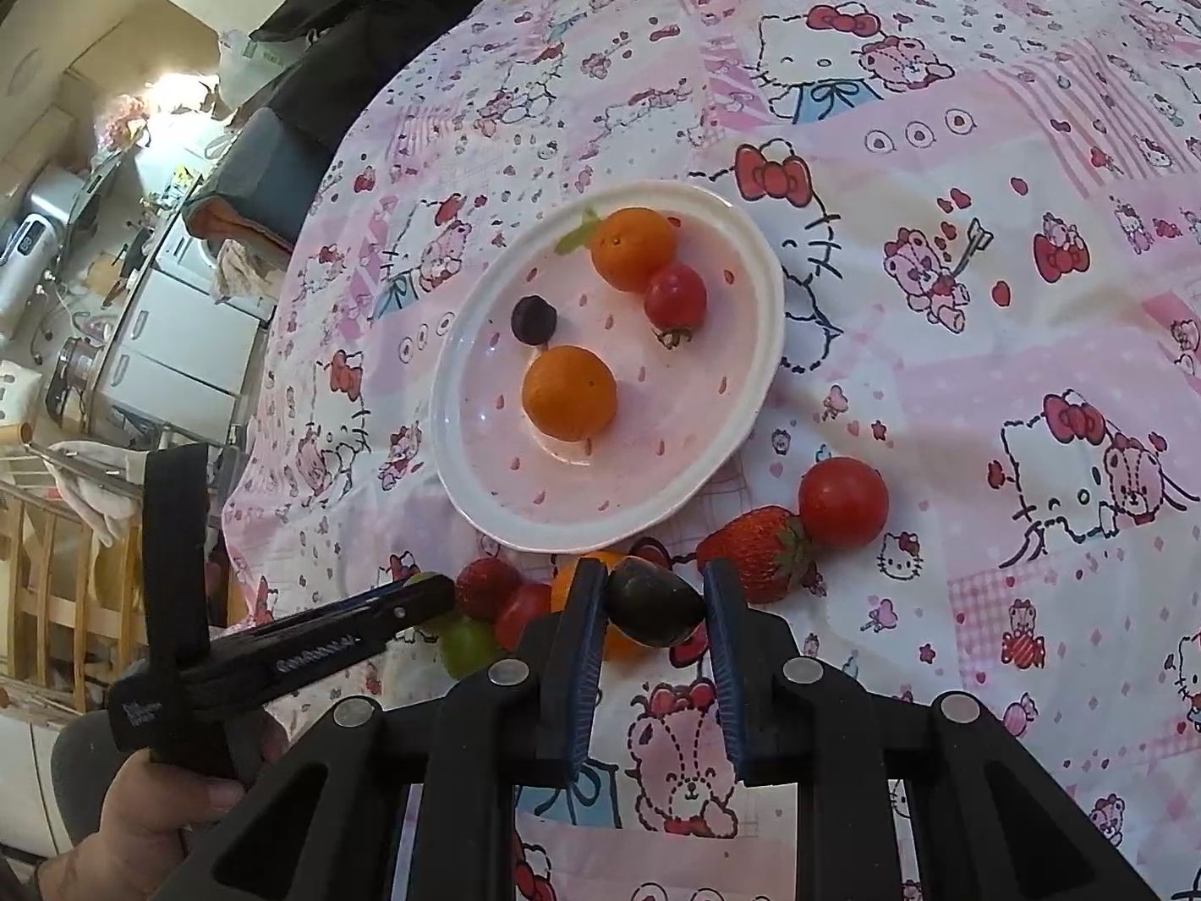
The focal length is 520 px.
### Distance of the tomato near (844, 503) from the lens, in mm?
Approximately 162 mm.

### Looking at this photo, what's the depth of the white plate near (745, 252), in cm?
The white plate near (745, 252) sits about 22.3 cm away.

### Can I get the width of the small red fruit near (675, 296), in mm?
I'd put it at 30 mm.

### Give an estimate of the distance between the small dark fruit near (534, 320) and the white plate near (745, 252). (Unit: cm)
About 12.1 cm apart.

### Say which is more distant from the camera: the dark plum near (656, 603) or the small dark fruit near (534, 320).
The small dark fruit is further.

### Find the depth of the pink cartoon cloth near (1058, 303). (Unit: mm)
154 mm from the camera.

